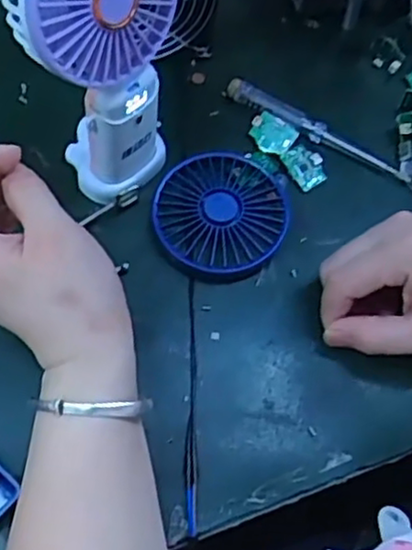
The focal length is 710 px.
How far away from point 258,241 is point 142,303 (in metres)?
0.09

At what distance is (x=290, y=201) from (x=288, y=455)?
0.540ft

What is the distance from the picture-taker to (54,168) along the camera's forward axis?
47.3 cm

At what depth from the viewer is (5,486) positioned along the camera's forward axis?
1.228 ft

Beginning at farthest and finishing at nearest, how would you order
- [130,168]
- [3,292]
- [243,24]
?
[243,24] > [130,168] > [3,292]

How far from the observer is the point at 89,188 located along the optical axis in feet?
1.52

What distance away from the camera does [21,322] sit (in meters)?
0.34

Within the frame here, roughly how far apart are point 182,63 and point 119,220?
135 millimetres

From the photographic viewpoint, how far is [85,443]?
336mm

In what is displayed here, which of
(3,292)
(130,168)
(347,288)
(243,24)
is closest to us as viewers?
(3,292)

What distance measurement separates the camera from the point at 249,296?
45.0 centimetres

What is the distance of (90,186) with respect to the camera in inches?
18.20

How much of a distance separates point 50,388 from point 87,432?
2.9cm

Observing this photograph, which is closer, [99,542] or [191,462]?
[99,542]

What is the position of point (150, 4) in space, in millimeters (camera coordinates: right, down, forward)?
(-29, -139, 362)

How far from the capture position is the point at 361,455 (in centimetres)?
41.3

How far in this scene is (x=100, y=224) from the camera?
45.4cm

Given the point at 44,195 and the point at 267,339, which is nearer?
the point at 44,195

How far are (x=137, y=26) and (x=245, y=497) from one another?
0.26 metres

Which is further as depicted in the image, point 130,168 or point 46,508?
point 130,168

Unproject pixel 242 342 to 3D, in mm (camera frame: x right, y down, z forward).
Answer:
(23, 42, 438)

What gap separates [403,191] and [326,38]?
144 millimetres

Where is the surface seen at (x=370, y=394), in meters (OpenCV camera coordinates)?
(0.098, 0.072, 0.430)
